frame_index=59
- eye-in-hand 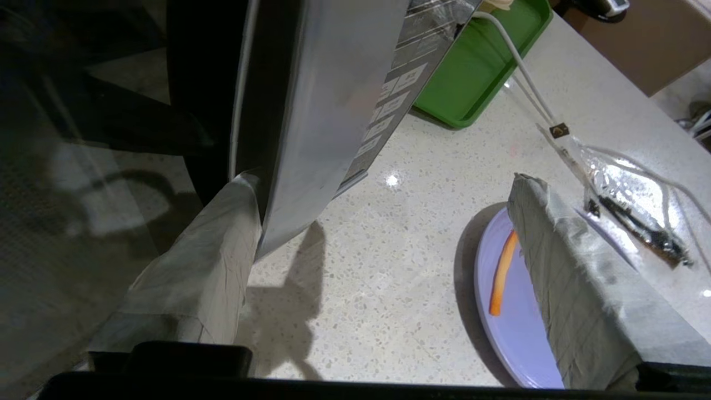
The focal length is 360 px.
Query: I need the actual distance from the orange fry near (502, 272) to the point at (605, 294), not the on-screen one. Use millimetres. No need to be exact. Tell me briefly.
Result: Looks like 253 mm.
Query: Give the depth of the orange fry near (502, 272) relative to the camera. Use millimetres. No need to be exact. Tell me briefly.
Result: Roughly 316 mm.
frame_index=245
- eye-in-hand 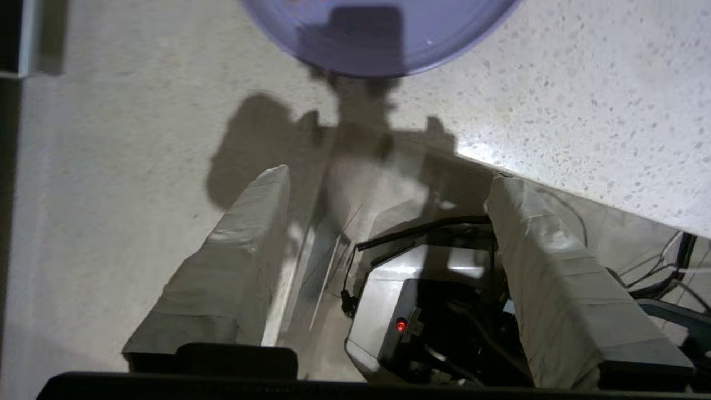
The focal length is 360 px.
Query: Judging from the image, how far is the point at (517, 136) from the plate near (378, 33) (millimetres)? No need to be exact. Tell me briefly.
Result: I get 118 mm.
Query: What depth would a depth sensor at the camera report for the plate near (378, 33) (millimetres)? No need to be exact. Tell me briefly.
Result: Looks like 241 mm.
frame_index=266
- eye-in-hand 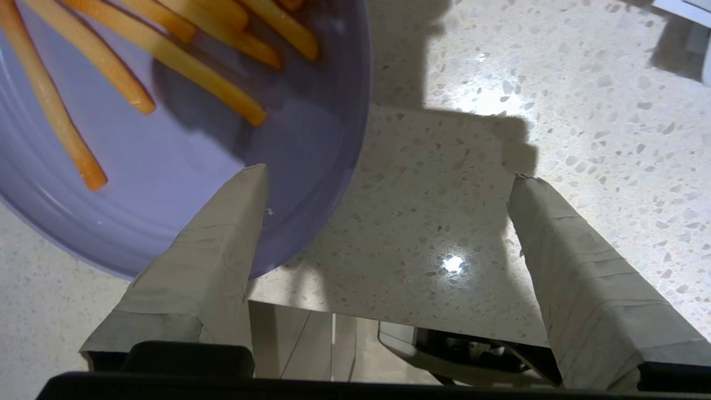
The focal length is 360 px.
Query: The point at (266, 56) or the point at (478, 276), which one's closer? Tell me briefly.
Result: the point at (266, 56)
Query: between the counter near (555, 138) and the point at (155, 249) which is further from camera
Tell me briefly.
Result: The point at (155, 249) sits farther back.
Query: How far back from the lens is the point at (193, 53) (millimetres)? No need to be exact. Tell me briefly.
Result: Estimated at 149 mm.
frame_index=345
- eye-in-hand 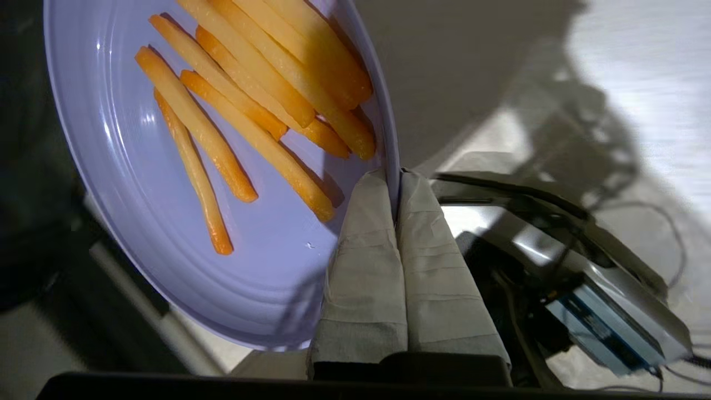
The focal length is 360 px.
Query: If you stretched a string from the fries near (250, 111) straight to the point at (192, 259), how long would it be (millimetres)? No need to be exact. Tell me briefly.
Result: Roughly 94 mm in a straight line.
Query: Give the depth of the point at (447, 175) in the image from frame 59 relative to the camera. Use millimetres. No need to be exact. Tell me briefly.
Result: It's 337 mm away.
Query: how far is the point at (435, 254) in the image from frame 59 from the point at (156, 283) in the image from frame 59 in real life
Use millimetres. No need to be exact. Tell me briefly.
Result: I get 250 mm.
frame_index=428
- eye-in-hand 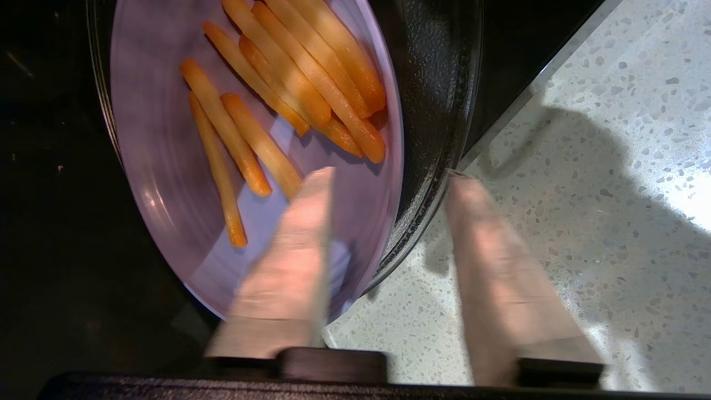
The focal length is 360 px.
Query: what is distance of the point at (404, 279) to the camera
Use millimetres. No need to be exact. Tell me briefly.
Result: The camera is 231 mm from the point at (404, 279).
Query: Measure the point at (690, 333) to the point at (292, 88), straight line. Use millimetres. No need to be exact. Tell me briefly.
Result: Around 197 mm, point to point.
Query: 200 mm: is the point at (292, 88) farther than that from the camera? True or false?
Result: false
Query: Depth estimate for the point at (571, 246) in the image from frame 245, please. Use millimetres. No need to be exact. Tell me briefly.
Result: Maybe 99 mm.
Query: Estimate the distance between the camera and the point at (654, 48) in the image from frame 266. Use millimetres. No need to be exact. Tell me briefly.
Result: 127 mm.
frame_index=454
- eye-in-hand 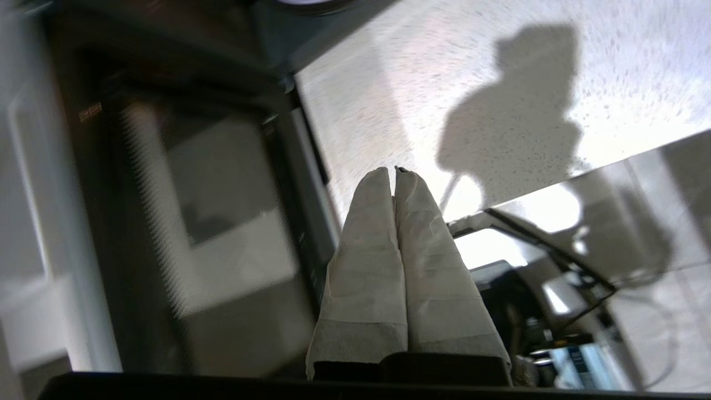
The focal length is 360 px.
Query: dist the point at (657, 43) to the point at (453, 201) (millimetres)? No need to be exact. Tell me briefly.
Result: roughly 205 mm
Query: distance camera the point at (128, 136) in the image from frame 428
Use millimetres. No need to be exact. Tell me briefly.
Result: It's about 172 mm away.
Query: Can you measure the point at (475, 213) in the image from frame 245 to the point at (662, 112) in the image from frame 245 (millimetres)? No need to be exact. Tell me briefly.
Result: It comes to 136 mm.
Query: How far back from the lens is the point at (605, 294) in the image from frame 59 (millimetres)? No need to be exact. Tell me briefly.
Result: Depth: 78 mm.
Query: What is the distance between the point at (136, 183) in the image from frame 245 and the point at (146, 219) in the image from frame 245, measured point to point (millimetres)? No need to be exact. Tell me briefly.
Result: Estimated: 30 mm.
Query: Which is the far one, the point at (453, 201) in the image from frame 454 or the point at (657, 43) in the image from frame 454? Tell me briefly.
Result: It's the point at (453, 201) in the image from frame 454.
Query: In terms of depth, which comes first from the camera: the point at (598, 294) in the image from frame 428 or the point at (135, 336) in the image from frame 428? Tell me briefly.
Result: The point at (598, 294) in the image from frame 428.
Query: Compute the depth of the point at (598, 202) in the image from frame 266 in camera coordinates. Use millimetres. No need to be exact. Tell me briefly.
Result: Its depth is about 151 mm.
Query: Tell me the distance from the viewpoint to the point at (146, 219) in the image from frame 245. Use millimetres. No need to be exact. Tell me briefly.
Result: 284 mm, roughly.
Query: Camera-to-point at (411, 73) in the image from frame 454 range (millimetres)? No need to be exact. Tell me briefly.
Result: Somewhere near 375 mm.
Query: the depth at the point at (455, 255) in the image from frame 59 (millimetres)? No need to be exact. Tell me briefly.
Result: It's roughly 307 mm from the lens.
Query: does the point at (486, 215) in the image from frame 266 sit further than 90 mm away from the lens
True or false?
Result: true
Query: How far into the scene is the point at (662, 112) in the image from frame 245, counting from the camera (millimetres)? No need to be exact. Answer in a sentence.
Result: The point at (662, 112) in the image from frame 245 sits about 232 mm away.
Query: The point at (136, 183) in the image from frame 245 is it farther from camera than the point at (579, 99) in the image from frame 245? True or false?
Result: true
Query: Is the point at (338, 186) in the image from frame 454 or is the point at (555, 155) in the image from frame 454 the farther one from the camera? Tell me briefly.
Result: It's the point at (338, 186) in the image from frame 454.
